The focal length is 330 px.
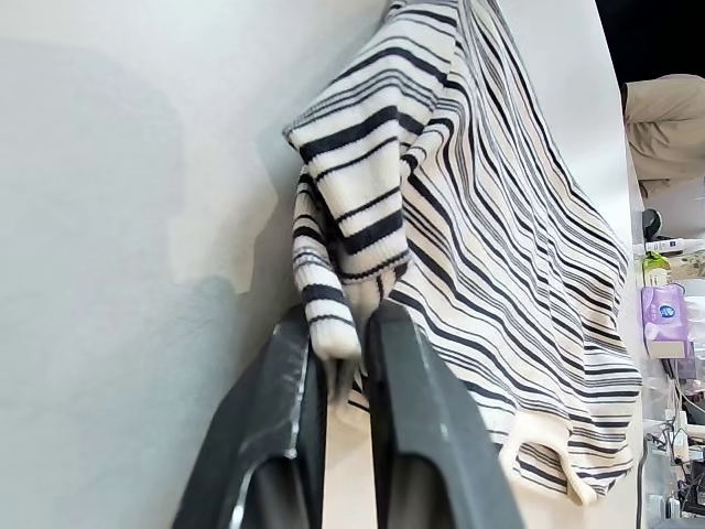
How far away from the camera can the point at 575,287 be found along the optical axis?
0.268m

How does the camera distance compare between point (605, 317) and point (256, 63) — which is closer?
point (256, 63)

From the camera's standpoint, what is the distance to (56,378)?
0.211 ft

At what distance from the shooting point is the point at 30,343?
6.2 cm

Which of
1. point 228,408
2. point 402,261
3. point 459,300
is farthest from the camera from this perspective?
point 459,300

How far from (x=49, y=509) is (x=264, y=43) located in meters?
0.121

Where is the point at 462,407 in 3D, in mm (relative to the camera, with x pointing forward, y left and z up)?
(62, -20, -23)

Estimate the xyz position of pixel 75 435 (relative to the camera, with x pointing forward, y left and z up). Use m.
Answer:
(0.065, 0.054, -0.030)

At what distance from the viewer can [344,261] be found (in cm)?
8.3

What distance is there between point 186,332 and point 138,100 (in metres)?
0.053

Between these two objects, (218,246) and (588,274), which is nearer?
(218,246)

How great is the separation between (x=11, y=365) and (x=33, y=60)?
59 mm

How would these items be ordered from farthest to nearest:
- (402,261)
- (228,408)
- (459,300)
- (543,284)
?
1. (543,284)
2. (459,300)
3. (402,261)
4. (228,408)

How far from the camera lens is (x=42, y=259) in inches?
2.50

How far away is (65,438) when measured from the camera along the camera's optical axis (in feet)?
0.212

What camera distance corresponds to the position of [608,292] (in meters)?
0.267

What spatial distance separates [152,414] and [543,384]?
204 mm

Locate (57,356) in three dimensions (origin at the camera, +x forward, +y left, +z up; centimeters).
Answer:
(6.5, 5.7, -1.4)

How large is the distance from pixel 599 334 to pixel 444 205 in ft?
0.736

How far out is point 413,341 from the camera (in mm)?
67

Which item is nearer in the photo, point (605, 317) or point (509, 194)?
point (509, 194)

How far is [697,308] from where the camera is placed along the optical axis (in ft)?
2.221

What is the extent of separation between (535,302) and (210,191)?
201 mm
